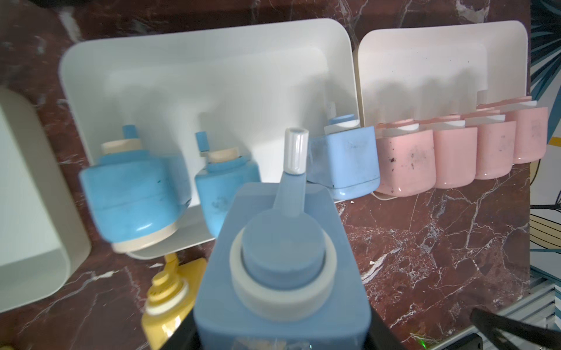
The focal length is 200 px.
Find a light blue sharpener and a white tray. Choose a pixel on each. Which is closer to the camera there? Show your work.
Light blue sharpener: at (137, 191), depth ≈ 14.5 cm
White tray: at (238, 83), depth ≈ 22.9 cm
Compare the depths: 14.5 < 22.9
Closer to the camera: light blue sharpener
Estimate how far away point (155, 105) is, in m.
0.213
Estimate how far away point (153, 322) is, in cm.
16.1
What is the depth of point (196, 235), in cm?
20.9
